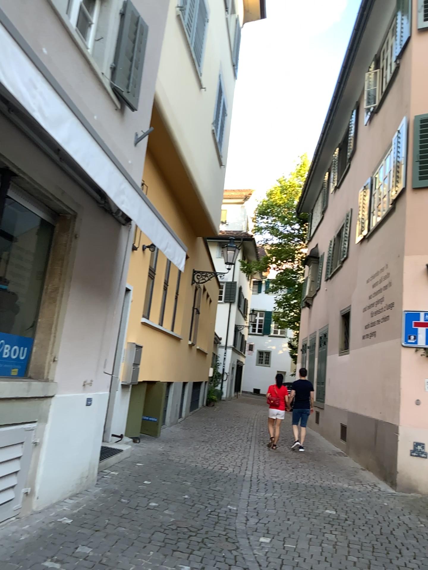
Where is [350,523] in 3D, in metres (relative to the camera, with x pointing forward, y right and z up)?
(4.88, 1.41, -2.52)

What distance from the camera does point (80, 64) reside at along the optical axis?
4.14 meters

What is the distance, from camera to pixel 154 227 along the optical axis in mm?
3908

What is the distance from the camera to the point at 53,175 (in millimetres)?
4066

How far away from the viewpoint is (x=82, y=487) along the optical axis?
4852mm

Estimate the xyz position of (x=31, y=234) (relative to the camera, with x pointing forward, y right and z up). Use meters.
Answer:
(4.67, -1.79, 0.44)

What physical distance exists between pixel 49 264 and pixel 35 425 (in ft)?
4.60

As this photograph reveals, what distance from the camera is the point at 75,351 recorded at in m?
4.57

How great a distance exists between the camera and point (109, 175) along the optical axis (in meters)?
2.98

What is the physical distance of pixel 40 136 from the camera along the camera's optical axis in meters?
3.67

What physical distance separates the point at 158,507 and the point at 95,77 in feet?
13.6

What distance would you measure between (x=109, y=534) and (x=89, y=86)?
3.83 m

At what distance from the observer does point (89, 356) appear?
16.0 ft

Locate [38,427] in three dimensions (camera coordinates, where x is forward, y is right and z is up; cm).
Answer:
(394, -146, -124)

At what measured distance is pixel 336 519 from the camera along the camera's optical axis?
497cm
